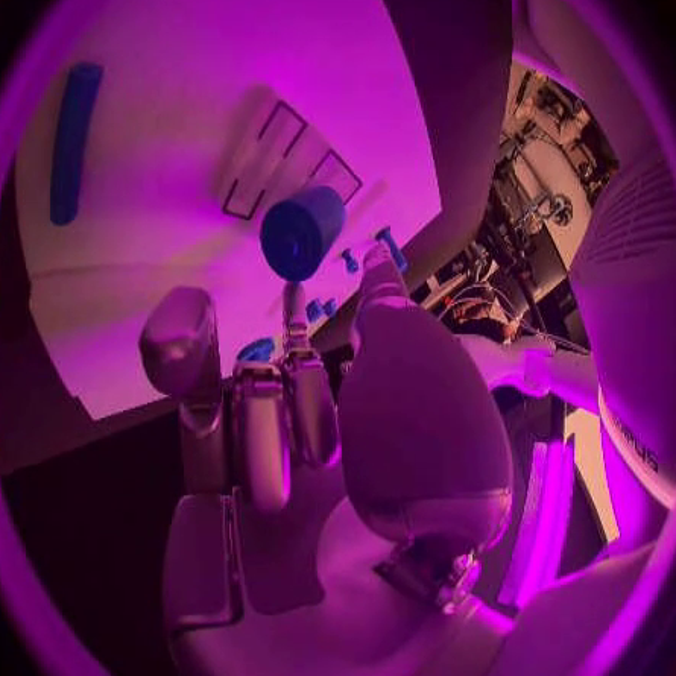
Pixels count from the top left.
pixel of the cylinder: (301, 233)
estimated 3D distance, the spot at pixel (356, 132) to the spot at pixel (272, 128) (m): 0.062
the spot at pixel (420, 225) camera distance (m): 0.281
